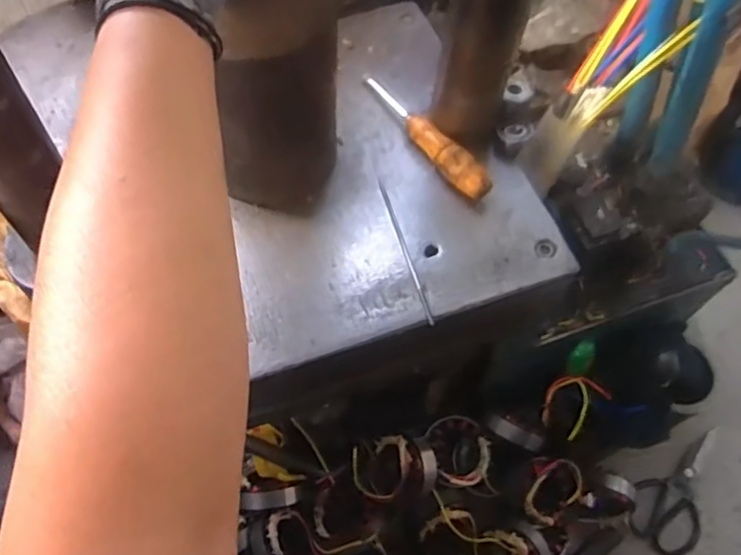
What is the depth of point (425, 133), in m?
0.603
